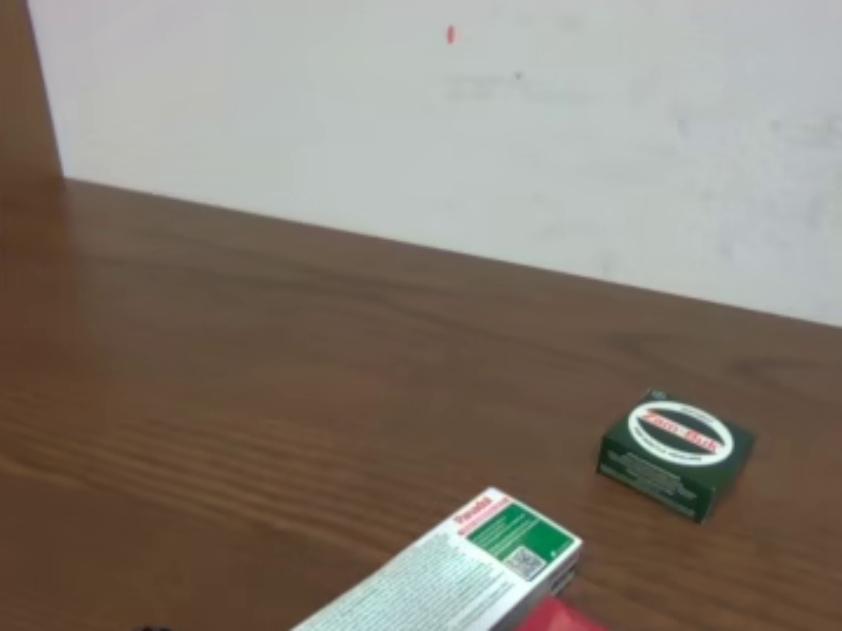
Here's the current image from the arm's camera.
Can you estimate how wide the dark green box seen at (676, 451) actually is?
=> Maybe 2.6 inches.
